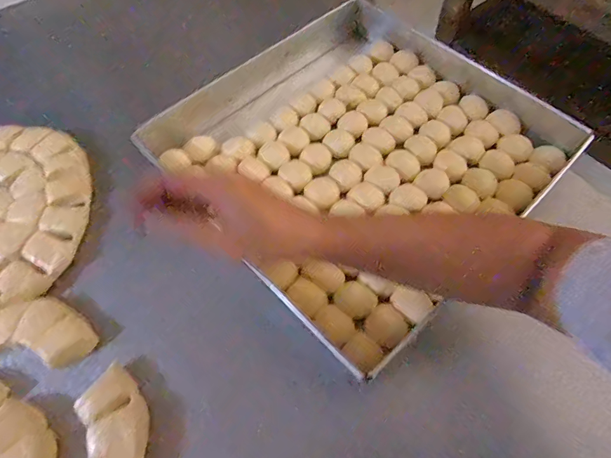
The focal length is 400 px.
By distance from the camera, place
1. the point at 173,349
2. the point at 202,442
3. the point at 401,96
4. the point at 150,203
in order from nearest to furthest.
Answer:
the point at 202,442 → the point at 173,349 → the point at 150,203 → the point at 401,96

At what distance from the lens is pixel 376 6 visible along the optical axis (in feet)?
1.914

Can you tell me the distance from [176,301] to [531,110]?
508mm

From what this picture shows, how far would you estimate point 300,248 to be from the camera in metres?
0.462

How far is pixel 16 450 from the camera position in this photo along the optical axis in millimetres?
390

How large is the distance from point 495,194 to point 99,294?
482 millimetres

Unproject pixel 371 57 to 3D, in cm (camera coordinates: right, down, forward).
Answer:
(10.6, -27.1, 59.9)

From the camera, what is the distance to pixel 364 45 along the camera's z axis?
627mm

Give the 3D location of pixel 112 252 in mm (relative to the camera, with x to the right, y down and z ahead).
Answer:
(-224, 26, 485)

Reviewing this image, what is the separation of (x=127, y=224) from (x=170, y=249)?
64 mm

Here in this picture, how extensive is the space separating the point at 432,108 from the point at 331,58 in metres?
0.183

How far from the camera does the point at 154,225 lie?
0.490 meters

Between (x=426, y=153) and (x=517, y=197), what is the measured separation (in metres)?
0.127

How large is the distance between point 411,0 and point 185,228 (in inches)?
17.36

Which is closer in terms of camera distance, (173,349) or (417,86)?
(173,349)

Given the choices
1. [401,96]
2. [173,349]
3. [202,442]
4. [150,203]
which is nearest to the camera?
[202,442]

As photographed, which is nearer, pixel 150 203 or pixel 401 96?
pixel 150 203

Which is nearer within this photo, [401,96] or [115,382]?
[115,382]

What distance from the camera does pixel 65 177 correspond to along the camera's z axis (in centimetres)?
53.5

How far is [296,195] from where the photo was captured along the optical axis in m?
0.499

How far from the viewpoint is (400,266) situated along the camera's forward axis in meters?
0.441

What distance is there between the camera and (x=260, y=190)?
0.502m

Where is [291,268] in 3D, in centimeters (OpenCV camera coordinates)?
(-1.4, 4.3, 44.8)
